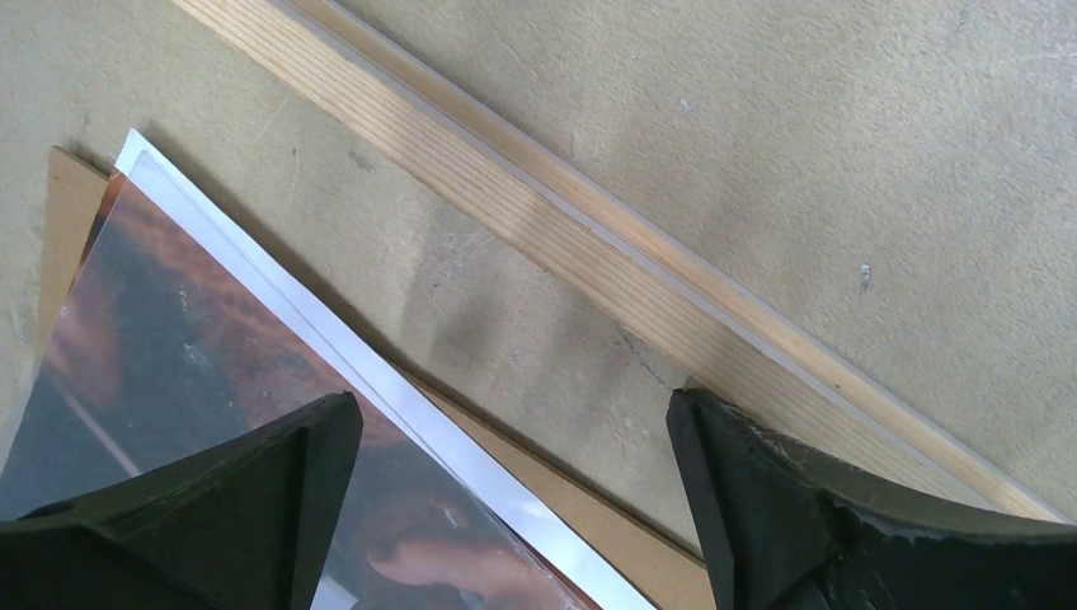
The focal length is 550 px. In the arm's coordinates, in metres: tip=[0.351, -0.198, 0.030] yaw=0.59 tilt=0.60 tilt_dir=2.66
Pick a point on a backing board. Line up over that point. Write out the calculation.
Backing board: at (597, 507)
Going straight down, the gripper lands at: (536, 379)
Error right in the picture ≈ 0.021 m
Error up in the picture ≈ -0.041 m
Picture right, in the arm's axes = (cos(yaw), sin(yaw)) = (cos(0.59), sin(0.59)) = (0.831, 0.556)
Picture up, in the arm's axes = (-sin(yaw), cos(yaw)) = (-0.556, 0.831)
Move = error right × picture right + error up × picture up = 0.021 × (0.831, 0.556) + (-0.041) × (-0.556, 0.831) = (0.040, -0.022) m
New position = tip + move = (0.351, -0.198) + (0.040, -0.022) = (0.391, -0.220) m
Length of the move = √(0.040² + (-0.022)²) = 0.046 m
Lined up already (within 0.02 m)? 0.046 ≥ 0.02, so no
